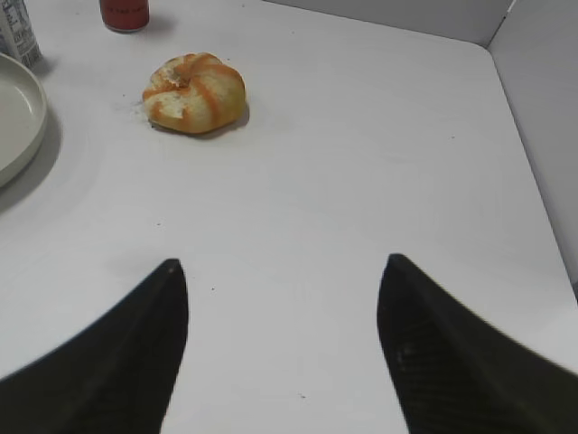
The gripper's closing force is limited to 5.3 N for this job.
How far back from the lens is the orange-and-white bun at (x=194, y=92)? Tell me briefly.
Roughly 435 millimetres.
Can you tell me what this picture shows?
A white tabletop with a golden-brown bun, part of a pale round dish and a couple of can-like items near the top left, with two dark gripper fingers in the foreground.
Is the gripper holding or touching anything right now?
No, the gripper's two dark fingers are open and nothing is between them.
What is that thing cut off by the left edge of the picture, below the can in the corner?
A round, pale dish or plate
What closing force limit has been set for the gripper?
5.3 N
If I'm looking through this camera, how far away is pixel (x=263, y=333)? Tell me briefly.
332 millimetres from the camera.
